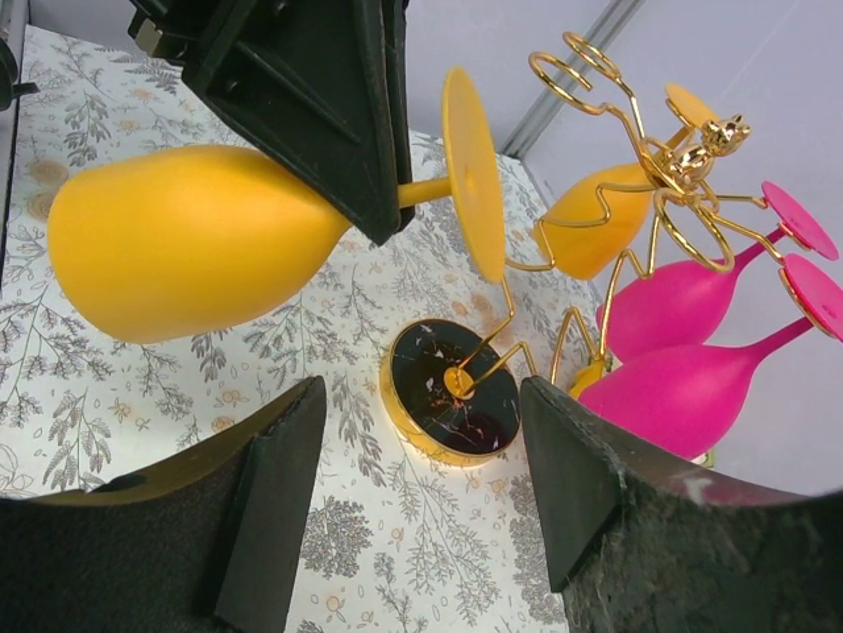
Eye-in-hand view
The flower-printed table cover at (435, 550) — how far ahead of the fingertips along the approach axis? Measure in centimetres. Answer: Around 4.5 cm forward.
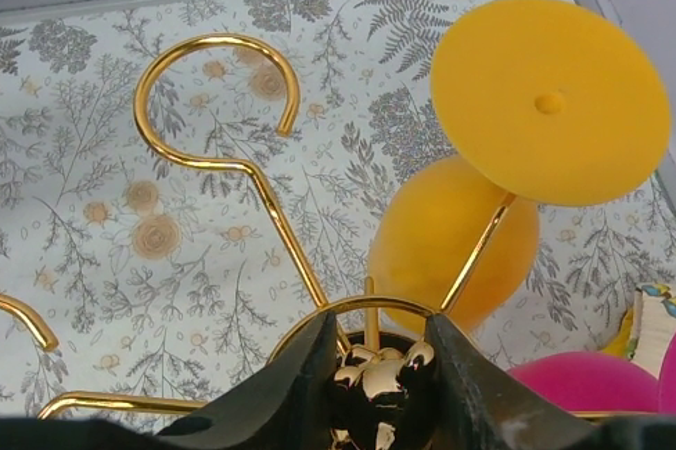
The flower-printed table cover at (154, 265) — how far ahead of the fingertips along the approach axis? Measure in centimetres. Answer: Around 19.8 cm forward.
